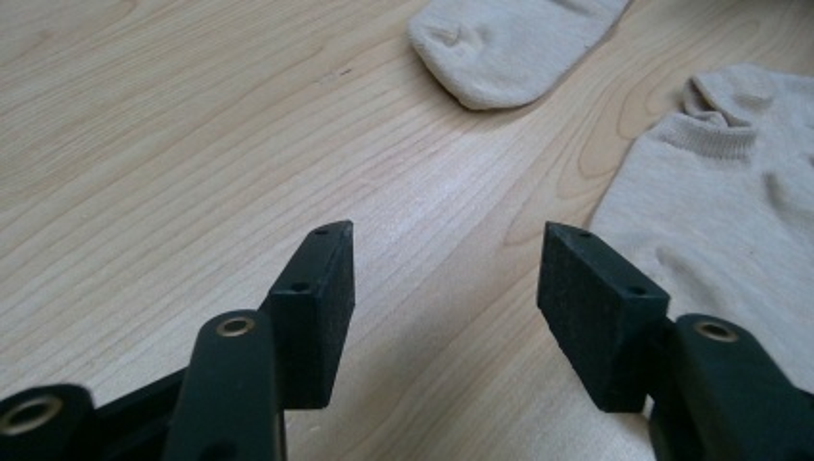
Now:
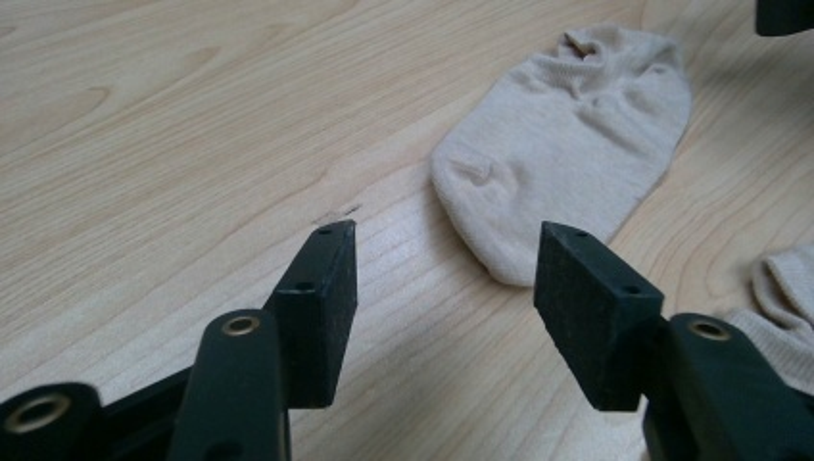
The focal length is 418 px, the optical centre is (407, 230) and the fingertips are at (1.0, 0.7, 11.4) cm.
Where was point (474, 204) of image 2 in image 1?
[446, 58]
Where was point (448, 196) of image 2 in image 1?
[426, 55]
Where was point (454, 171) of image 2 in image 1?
[428, 35]
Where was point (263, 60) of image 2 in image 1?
out of view
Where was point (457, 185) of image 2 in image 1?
[432, 45]
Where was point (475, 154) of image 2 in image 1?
[445, 20]
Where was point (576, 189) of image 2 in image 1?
[533, 42]
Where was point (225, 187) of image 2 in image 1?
[241, 62]
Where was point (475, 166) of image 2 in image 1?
[445, 29]
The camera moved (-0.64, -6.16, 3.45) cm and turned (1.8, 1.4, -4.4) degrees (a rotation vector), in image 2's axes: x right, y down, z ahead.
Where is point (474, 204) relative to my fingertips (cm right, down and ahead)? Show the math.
Same point in image 1: (446, 58)
Lens distortion: small
Corrected for the turn = (446, 58) rotated by (-1.8, -1.4, 4.4) degrees = (448, 77)
Disparity in y = 77 - 204 = -127 px
Pixels from centre = 77 - 230 = -153 px
Depth = (focal length * move down - pixels from centre * move ahead) / disparity = (418 * (-6.16) - (-153) * 3.45) / (-127) = (-2574.88 - (-527.85)) / (-127) = -2047.03 / (-127) = 16.1 cm
Right of the camera = (x - centre x) * depth / focal length = (474 - 407) * 16.1 / 418 = 2.6 cm
Down from the camera = (y - centre y) * depth / focal length = (204 - 230) * 16.1 / 418 = -1.0 cm
Offset = (right, down, depth) - fingertips = (2.6, -1.0, 16.1) - (1.0, 0.7, 11.4) = (1.6, -1.7, 4.7) cm
Between the fingers? no
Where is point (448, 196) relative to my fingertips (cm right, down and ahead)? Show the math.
Same point in image 1: (426, 55)
Lens distortion: small
Corrected for the turn = (426, 55) rotated by (-1.8, -1.4, 4.4) degrees = (428, 72)
Disparity in y = 72 - 196 = -124 px
Pixels from centre = 72 - 230 = -158 px
Depth = (focal length * move down - pixels from centre * move ahead) / disparity = (418 * (-6.16) - (-158) * 3.45) / (-124) = (-2574.88 - (-545.1)) / (-124) = -2029.78 / (-124) = 16.4 cm
Right of the camera = (x - centre x) * depth / focal length = (448 - 407) * 16.4 / 418 = 1.6 cm
Down from the camera = (y - centre y) * depth / focal length = (196 - 230) * 16.4 / 418 = -1.3 cm
Offset = (right, down, depth) - fingertips = (1.6, -1.3, 16.4) - (1.0, 0.7, 11.4) = (0.6, -2.0, 5.0) cm
Between the fingers? no
